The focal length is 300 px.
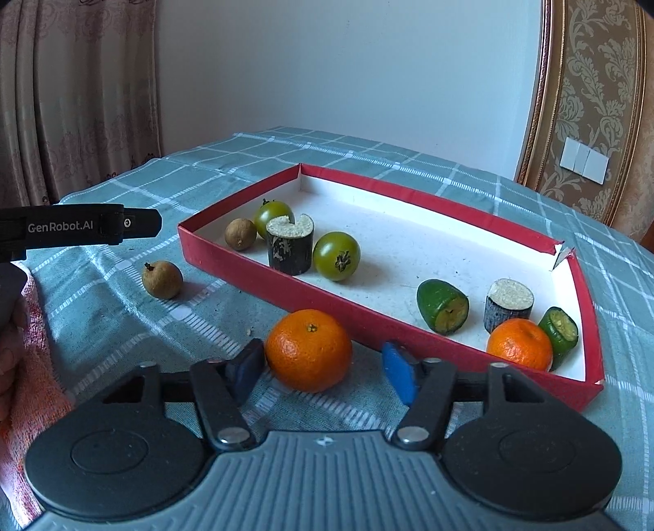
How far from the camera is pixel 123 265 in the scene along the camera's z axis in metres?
0.22

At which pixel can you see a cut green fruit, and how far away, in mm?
(442, 307), 175 mm

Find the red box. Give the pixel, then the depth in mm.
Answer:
[261,269], 180 mm

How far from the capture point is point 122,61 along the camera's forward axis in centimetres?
66.7

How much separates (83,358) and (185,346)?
0.243ft

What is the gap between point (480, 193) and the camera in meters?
0.43

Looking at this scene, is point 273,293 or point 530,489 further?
point 273,293

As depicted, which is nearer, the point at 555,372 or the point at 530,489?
the point at 530,489

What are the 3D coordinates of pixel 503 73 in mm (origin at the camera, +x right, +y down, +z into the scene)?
(480, -532, 582)

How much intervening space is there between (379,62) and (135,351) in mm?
858

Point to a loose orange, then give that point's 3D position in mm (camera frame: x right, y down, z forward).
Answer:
[309,349], at (-7, 35, 136)

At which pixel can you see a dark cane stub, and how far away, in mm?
(290, 242), 208 mm

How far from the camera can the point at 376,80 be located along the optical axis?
2.348 feet

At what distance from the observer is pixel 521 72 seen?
0.56 metres

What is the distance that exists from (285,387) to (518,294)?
15.9 centimetres

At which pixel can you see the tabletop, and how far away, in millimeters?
(123,191), 360 millimeters

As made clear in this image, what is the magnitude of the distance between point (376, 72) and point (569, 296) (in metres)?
0.76

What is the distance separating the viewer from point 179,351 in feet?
0.53

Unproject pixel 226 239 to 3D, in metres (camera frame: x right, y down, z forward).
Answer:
(-0.078, -0.027, 0.237)

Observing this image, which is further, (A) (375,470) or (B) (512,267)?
(B) (512,267)

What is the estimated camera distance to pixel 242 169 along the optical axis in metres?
0.42

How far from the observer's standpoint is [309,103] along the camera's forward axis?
0.81 m

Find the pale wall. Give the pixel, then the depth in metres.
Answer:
(348, 74), 0.726 metres
